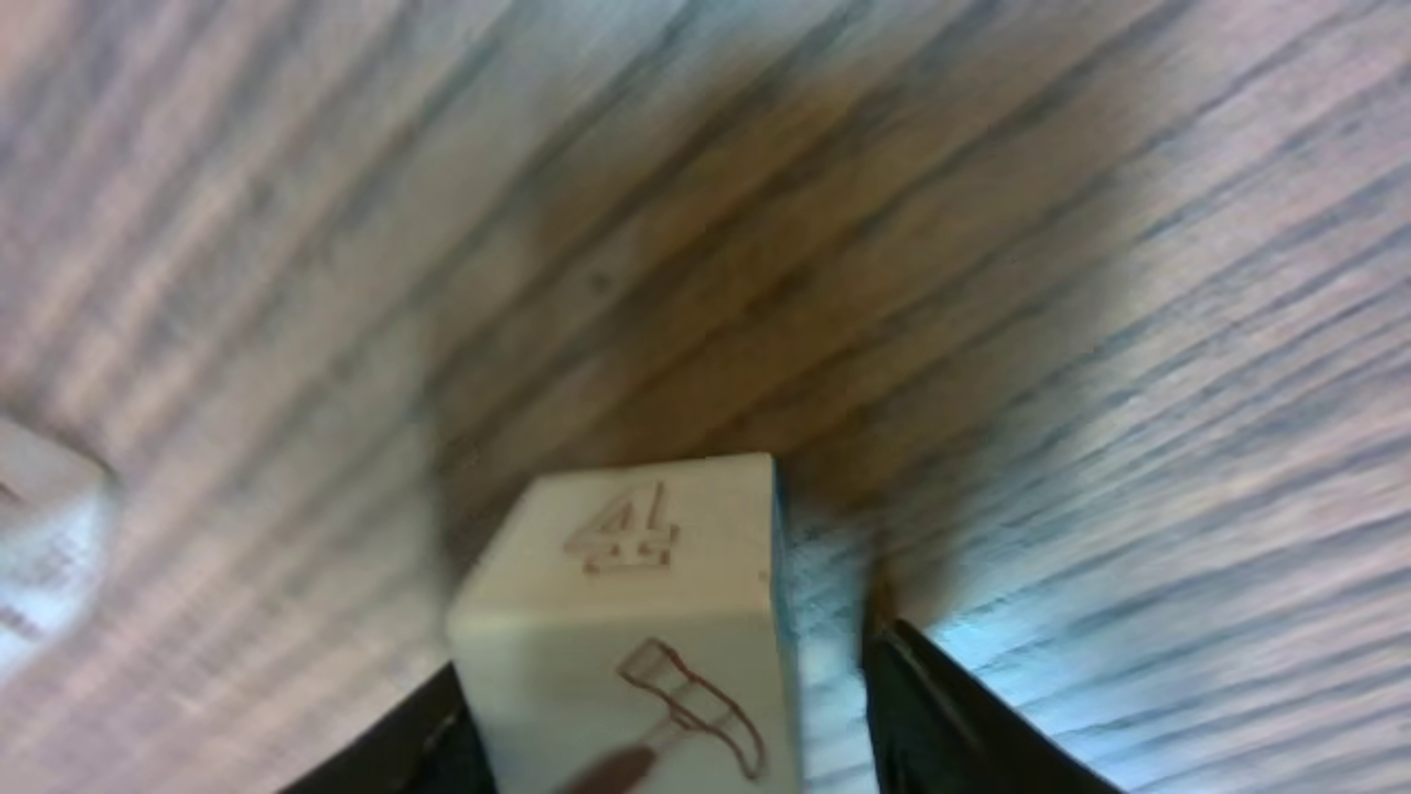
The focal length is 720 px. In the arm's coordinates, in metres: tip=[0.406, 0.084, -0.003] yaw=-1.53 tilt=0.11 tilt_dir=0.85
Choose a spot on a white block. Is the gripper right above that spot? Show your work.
White block: pixel (625, 651)
Going straight down, the gripper lands at: (700, 636)
Offset right in the image ≈ -0.005 m
Offset up in the image ≈ 0.018 m, after correcting for the viewing angle (in raw pixels, the point is below the landing spot)
Image right, in the arm's axes = (cos(yaw), sin(yaw)) = (cos(-1.53), sin(-1.53)) = (0.041, -0.999)
Image up, in the arm's axes = (-sin(yaw), cos(yaw)) = (0.999, 0.041)
Move = offset right × image right + offset up × image up = -0.005 × (0.041, -0.999) + 0.018 × (0.999, 0.041) = (0.018, 0.006) m
New position = tip + move = (0.406, 0.084) + (0.018, 0.006) = (0.424, 0.090) m
Length of the move = √(0.018² + 0.006²) = 0.019 m
Lined up (within 0.02 m)? 0.019 < 0.02, so yes
